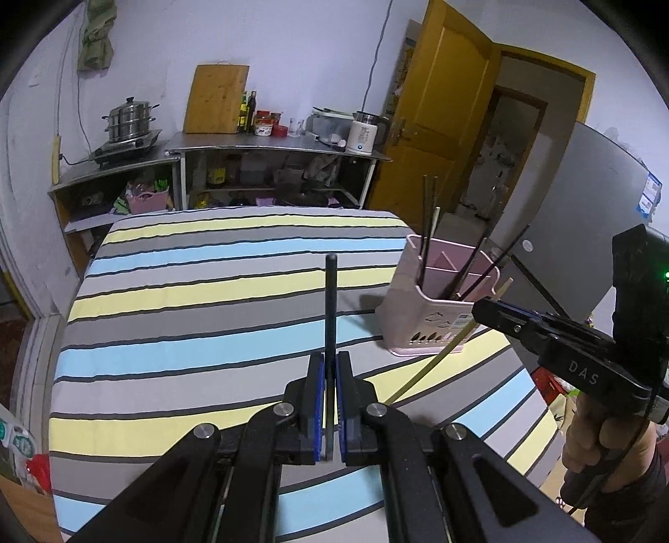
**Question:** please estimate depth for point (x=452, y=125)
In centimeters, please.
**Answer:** 136.8

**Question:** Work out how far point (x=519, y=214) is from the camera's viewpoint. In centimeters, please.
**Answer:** 225.0

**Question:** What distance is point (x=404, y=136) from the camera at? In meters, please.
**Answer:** 1.334

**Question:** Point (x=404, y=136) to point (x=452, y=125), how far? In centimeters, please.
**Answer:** 44.0

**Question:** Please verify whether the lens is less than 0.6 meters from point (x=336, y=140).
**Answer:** No

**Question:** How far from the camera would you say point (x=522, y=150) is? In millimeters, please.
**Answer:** 2414

